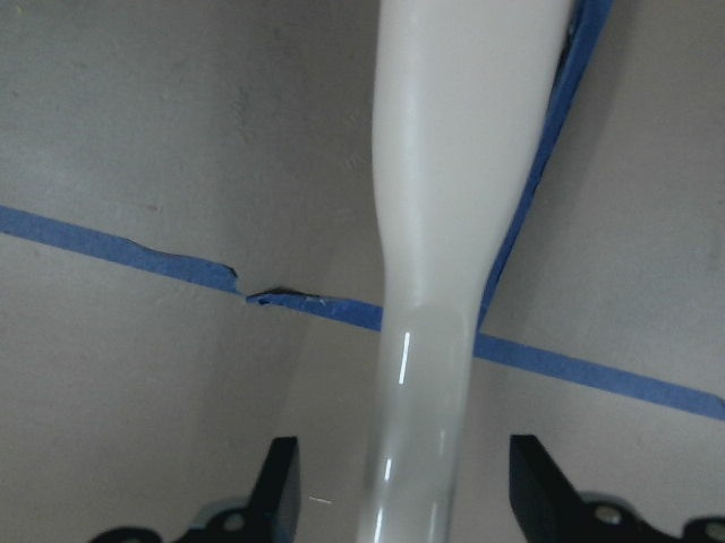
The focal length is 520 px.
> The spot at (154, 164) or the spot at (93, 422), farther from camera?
spot at (93, 422)
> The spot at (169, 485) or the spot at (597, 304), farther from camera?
spot at (169, 485)
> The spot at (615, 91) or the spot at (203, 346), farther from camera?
spot at (203, 346)
